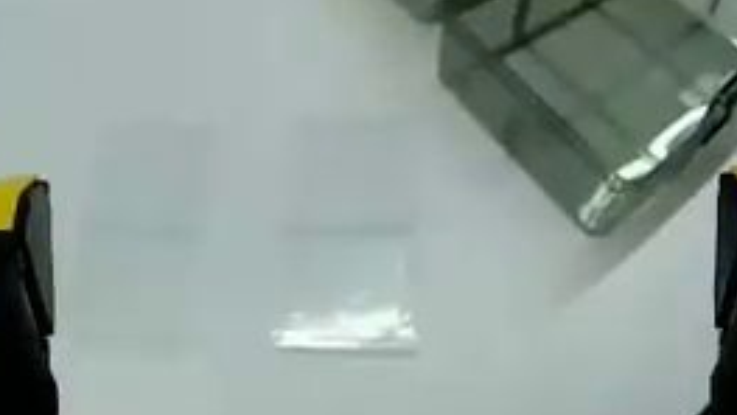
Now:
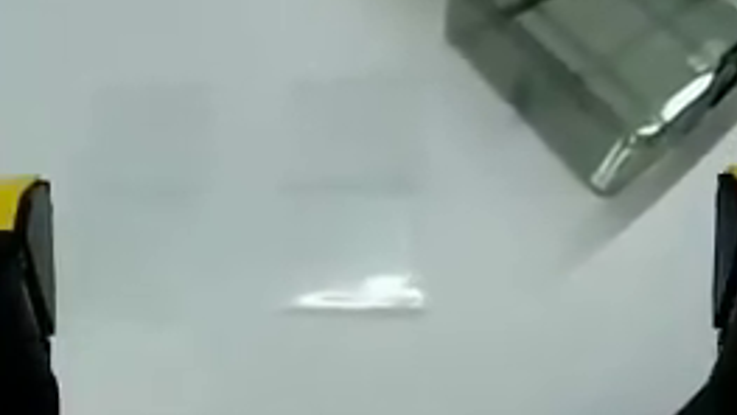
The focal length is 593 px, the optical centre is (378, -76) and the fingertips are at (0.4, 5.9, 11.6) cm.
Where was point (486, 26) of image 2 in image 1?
[477, 68]
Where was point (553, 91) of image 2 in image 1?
[543, 133]
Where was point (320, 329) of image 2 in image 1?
[318, 367]
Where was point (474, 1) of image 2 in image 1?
[465, 44]
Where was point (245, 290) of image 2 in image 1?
[241, 326]
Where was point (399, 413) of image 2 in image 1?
out of view
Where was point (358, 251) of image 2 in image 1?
[352, 291]
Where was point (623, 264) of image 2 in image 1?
[616, 299]
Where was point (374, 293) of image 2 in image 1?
[369, 332]
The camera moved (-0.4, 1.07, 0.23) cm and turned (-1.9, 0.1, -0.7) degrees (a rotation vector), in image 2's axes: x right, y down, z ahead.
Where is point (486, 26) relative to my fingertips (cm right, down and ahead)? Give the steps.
Match in image 1: (477, 68)
Lens distortion: too large to triangulate
Depth ≈ 23.1 cm
Right of the camera ≈ 4.3 cm
Down from the camera ≈ 4.1 cm
From the fingertips = (right, down, depth) - fingertips = (4.3, 4.1, 23.1) - (0.4, 5.9, 11.6) = (3.9, -1.8, 11.5) cm
Is that point where the fingertips would close? no
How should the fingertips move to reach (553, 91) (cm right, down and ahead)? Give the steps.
Match in image 1: (543, 133)
Lens distortion: too large to triangulate
Depth ≈ 20.1 cm
Right of the camera ≈ 6.3 cm
Down from the camera ≈ 6.0 cm
From the fingertips = (right, down, depth) - fingertips = (6.3, 6.0, 20.1) - (0.4, 5.9, 11.6) = (5.9, 0.1, 8.5) cm
Is that point where the fingertips would close? no
